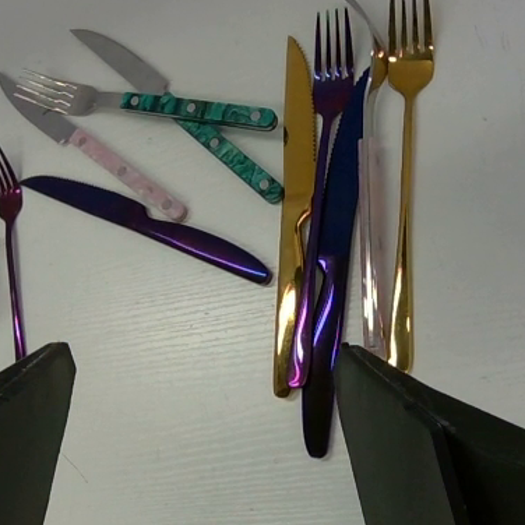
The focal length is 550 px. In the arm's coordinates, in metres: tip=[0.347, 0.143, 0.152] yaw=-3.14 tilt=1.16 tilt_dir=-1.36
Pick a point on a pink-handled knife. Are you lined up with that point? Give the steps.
Pink-handled knife: pixel (108, 164)
Going straight down, the gripper lands at: (331, 389)
Error right in the image ≈ -0.139 m
Error up in the image ≈ 0.151 m
Image right, in the arm's axes = (cos(yaw), sin(yaw)) = (cos(-3.14), sin(-3.14)) = (-1.000, -0.002)
Image up, in the arm's axes = (-sin(yaw), cos(yaw)) = (0.002, -1.000)
Move = error right × image right + error up × image up = -0.139 × (-1.000, -0.002) + 0.151 × (0.002, -1.000) = (0.139, -0.151) m
Target = tip + move = (0.347, 0.143) + (0.139, -0.151) = (0.486, -0.008) m
Distance to move = √(0.139² + (-0.151)²) = 0.205 m
Lined up (within 0.02 m)? 0.205 ≥ 0.02, so no
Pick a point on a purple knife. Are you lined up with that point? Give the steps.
Purple knife: pixel (164, 225)
Going straight down, the gripper lands at: (331, 389)
Error right in the image ≈ -0.096 m
Error up in the image ≈ 0.102 m
Image right, in the arm's axes = (cos(yaw), sin(yaw)) = (cos(-3.14), sin(-3.14)) = (-1.000, -0.002)
Image up, in the arm's axes = (-sin(yaw), cos(yaw)) = (0.002, -1.000)
Move = error right × image right + error up × image up = -0.096 × (-1.000, -0.002) + 0.102 × (0.002, -1.000) = (0.096, -0.102) m
Target = tip + move = (0.347, 0.143) + (0.096, -0.102) = (0.443, 0.041) m
Distance to move = √(0.096² + (-0.102)²) = 0.140 m
Lined up (within 0.02 m)? 0.140 ≥ 0.02, so no
